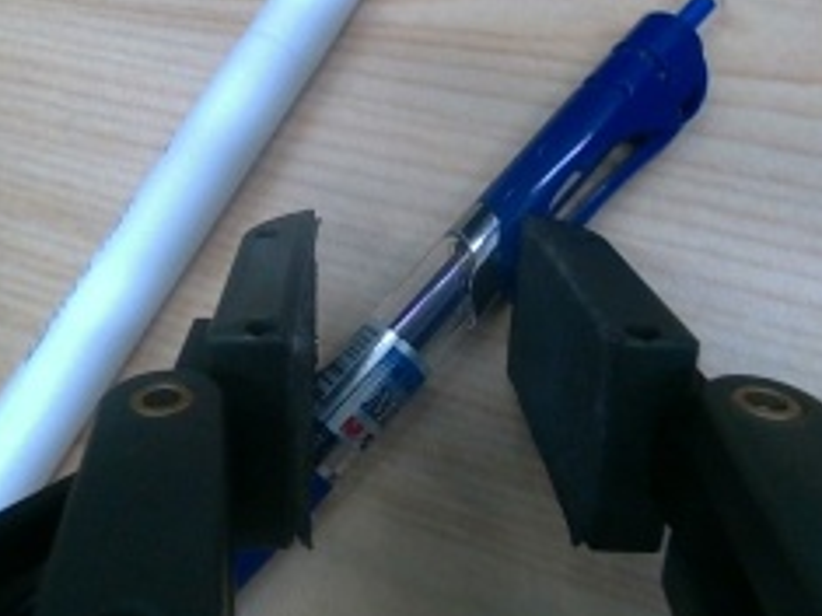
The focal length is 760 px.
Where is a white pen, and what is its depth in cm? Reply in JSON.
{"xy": [197, 180], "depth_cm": 11.6}
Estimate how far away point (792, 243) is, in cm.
11.3
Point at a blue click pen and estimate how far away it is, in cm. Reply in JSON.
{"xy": [578, 152], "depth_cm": 9.4}
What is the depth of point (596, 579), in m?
0.100
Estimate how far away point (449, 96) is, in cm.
12.7
